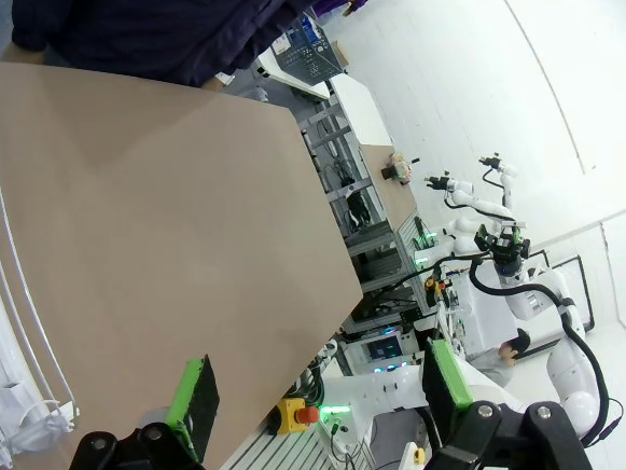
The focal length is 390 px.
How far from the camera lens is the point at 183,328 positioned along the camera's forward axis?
0.504 meters

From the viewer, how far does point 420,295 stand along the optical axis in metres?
2.630

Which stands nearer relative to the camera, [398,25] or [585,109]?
[585,109]

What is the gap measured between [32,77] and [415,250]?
2.570m

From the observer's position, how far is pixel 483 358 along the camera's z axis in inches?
94.84

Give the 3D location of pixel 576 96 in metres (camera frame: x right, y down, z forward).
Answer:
(2.754, -1.435, 3.242)

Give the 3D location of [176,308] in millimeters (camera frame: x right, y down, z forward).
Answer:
(-187, 101, 506)

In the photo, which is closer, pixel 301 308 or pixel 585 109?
pixel 301 308

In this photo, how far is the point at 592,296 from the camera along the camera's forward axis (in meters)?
3.476

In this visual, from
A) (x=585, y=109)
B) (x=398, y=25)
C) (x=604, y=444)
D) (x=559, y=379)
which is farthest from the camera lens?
(x=398, y=25)

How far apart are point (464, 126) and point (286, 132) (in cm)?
336.8

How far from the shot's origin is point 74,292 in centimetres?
37.5

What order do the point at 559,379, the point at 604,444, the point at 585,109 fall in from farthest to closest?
the point at 585,109 > the point at 604,444 > the point at 559,379

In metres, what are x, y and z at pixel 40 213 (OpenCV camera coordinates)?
(-0.303, -0.024, 0.362)

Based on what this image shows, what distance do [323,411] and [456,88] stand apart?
12.431 feet

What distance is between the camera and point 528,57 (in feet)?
11.099

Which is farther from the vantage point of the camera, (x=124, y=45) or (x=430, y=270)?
(x=430, y=270)

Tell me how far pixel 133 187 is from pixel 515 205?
4.004m

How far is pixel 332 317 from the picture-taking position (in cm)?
90.1

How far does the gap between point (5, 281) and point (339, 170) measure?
11.505 feet

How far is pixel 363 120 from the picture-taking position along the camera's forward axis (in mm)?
2706

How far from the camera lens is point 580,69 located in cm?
316.6

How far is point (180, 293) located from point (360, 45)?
168.50 inches
